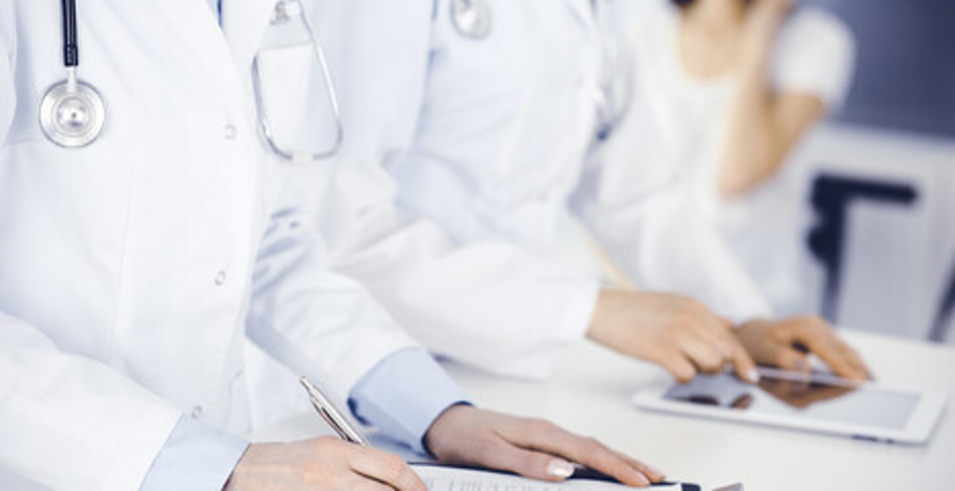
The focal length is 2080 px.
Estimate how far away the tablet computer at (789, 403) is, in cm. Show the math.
Opposite edges: (645, 390), (936, 425)
True size ≈ 24.8 cm
Size in the image = √((936 − 645)² + (425 − 390)²) = 293 px
Distance = focal length × true size / size in the image = 2080 × 24.8 / 293 = 176.1 cm
